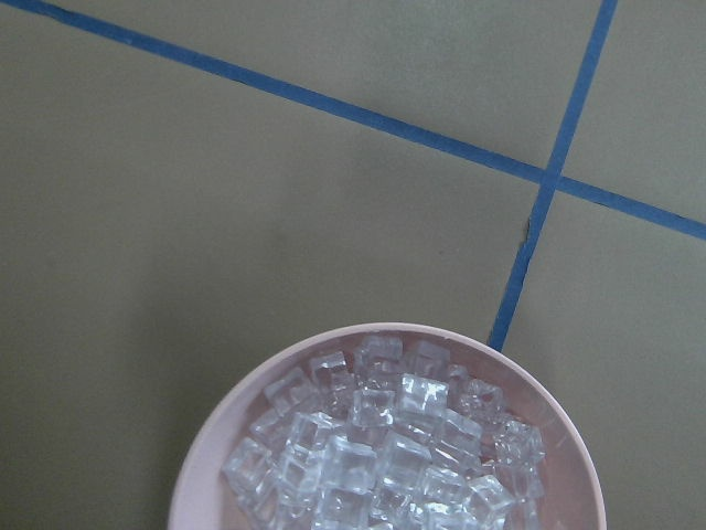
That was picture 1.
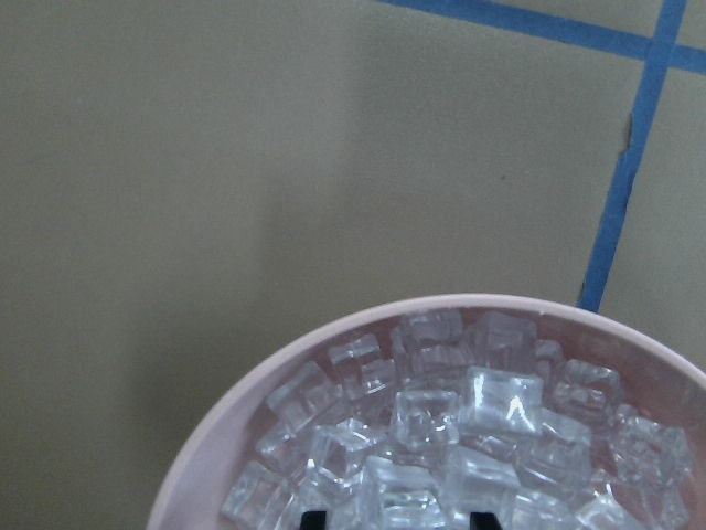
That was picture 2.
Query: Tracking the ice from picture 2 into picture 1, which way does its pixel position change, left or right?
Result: left
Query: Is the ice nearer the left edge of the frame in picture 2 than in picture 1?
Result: no
